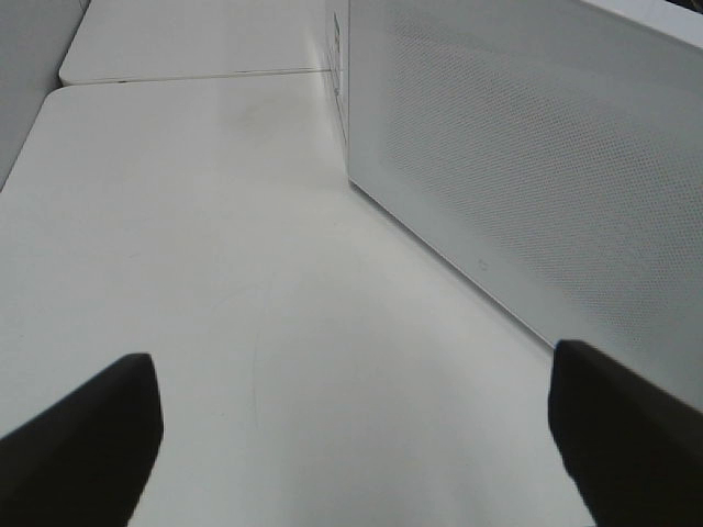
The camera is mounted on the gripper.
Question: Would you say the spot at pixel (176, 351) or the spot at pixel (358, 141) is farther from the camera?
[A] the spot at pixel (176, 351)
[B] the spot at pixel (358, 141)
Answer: [B]

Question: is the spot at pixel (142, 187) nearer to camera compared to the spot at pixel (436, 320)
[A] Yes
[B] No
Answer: [B]

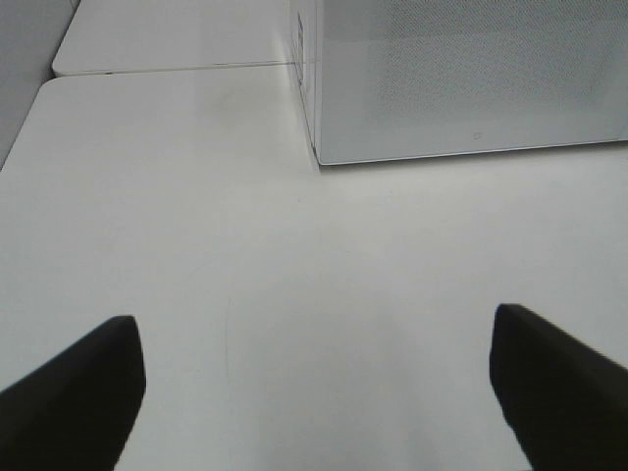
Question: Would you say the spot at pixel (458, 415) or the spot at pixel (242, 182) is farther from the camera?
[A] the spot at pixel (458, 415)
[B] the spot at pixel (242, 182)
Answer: [B]

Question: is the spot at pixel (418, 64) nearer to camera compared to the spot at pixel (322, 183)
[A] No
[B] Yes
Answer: [B]

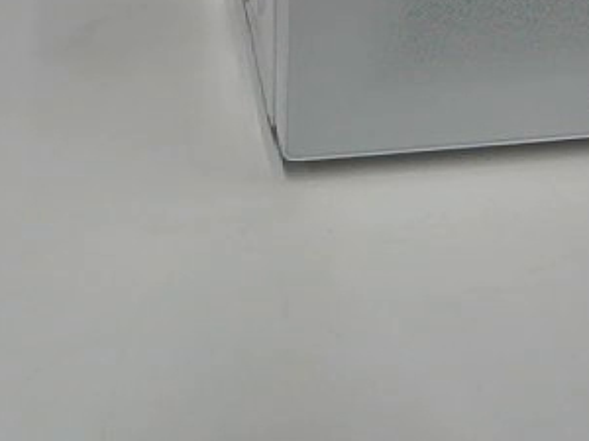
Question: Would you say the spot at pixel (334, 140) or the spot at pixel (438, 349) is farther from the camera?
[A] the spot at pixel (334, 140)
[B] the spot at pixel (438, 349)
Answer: [A]

